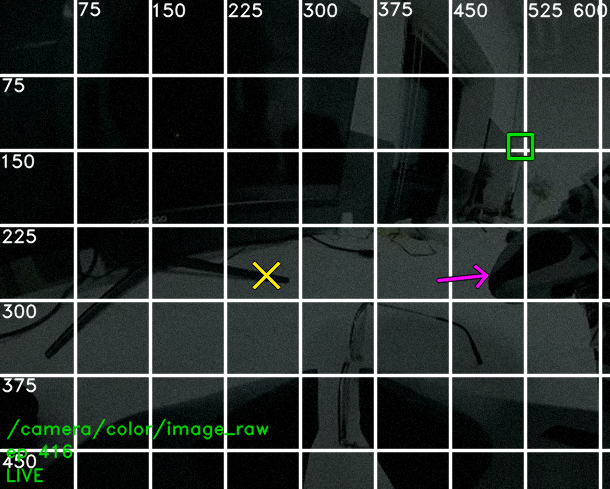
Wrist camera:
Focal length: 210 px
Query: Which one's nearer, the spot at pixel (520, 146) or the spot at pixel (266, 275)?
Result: the spot at pixel (266, 275)
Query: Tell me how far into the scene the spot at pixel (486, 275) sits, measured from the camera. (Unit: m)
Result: about 0.385 m
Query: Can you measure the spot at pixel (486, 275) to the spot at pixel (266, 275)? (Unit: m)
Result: about 0.483 m
